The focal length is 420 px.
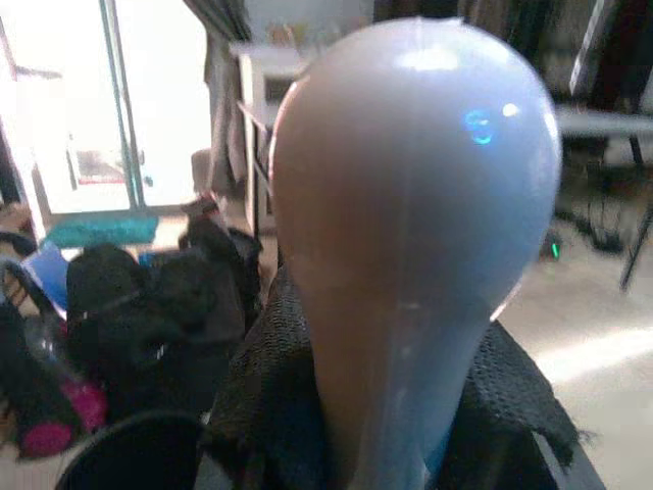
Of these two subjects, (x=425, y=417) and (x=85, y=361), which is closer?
(x=425, y=417)

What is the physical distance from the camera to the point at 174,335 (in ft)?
3.11

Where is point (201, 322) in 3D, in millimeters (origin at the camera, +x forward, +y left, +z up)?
(1037, 324, -200)

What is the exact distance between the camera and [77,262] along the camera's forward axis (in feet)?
3.44

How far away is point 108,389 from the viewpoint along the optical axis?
959 mm

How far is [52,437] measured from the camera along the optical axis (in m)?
0.92

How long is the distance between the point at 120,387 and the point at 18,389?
0.647 ft

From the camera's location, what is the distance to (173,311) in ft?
3.27

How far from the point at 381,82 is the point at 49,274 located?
47.70 inches

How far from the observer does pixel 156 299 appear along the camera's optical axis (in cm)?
99.5

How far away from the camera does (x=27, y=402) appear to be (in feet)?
2.92

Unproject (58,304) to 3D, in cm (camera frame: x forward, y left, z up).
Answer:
(97.0, 64.1, -14.8)

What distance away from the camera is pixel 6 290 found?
0.92m

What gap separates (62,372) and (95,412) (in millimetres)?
128

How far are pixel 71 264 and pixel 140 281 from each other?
18.8cm

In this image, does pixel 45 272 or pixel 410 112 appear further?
pixel 45 272

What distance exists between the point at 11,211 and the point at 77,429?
1.916ft

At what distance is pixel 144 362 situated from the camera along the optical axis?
2.963ft

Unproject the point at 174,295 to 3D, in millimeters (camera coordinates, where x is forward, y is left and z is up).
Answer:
(1048, 395, -135)

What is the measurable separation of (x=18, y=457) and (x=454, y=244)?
124.2 cm

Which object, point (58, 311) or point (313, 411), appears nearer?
point (313, 411)
